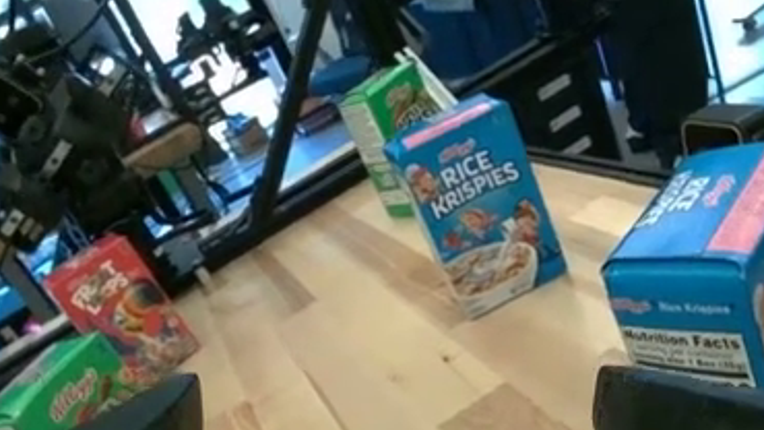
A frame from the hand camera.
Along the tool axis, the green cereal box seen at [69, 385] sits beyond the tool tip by 27.0 centimetres.
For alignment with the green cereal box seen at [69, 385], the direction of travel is left.
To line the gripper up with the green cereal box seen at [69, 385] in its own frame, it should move 17.6 centimetres to the left and 14.3 centimetres down.
